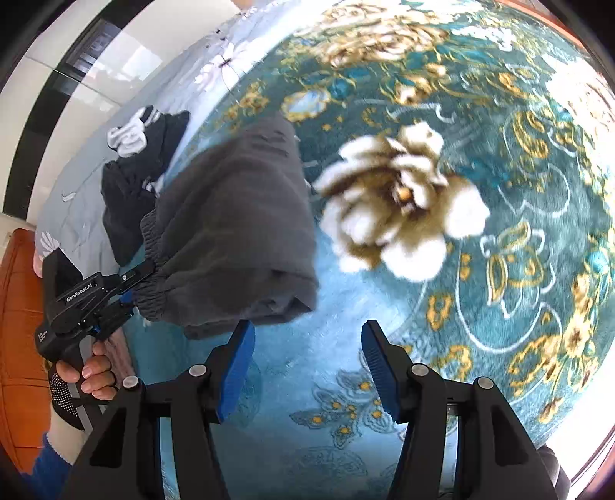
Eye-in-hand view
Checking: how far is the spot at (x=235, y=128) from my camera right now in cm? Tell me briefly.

34 centimeters or so.

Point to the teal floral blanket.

(x=500, y=192)

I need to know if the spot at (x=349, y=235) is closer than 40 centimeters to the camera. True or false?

true

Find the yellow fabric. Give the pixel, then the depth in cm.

I don't see the yellow fabric anywhere in the frame.

